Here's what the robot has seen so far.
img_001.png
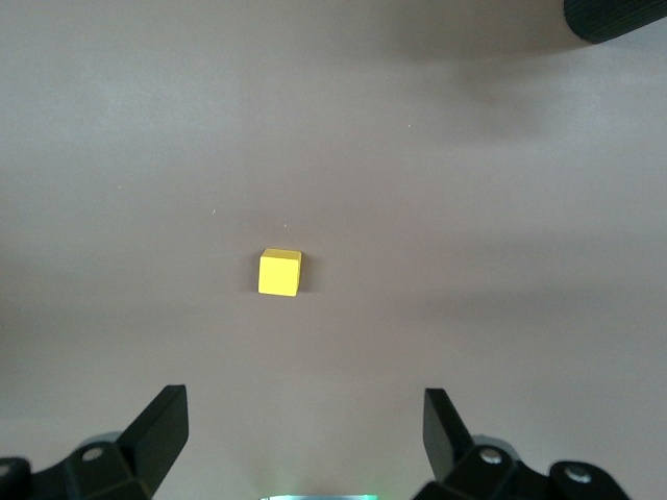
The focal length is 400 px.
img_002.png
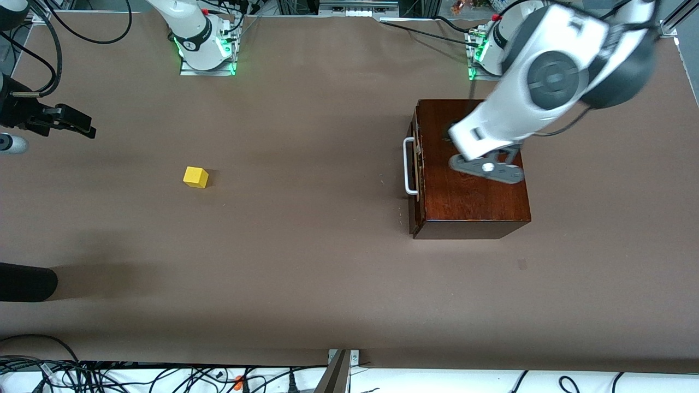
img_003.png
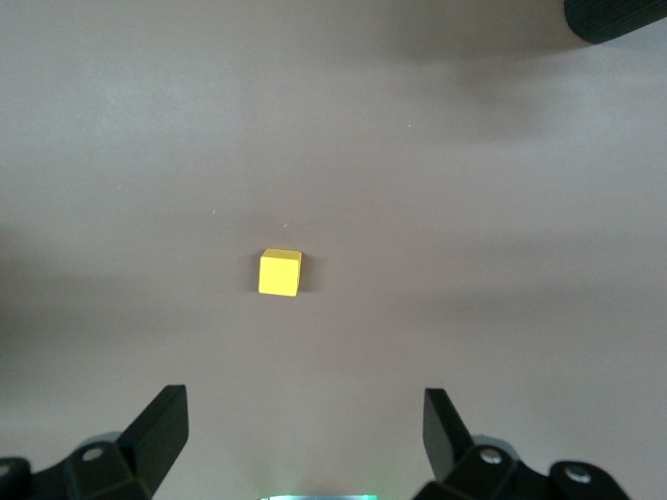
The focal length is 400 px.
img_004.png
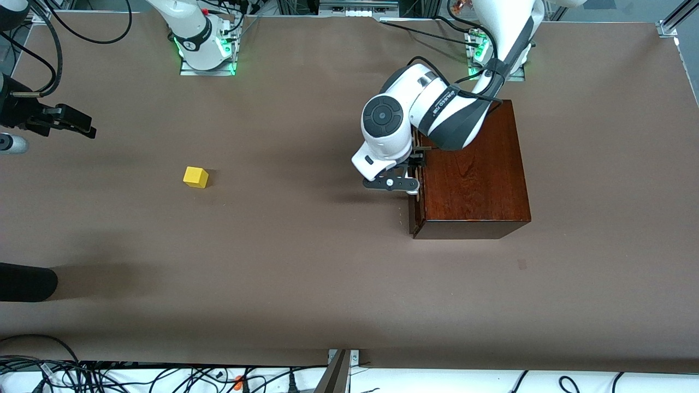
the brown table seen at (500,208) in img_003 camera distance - 54.9 centimetres
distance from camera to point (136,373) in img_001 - 61.0 centimetres
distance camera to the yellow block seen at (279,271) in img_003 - 52.3 centimetres
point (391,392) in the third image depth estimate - 61.4 centimetres
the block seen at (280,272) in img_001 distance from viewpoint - 52.3 centimetres
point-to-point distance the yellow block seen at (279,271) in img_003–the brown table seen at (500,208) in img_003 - 31.0 centimetres
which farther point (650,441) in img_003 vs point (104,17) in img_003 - point (650,441) in img_003
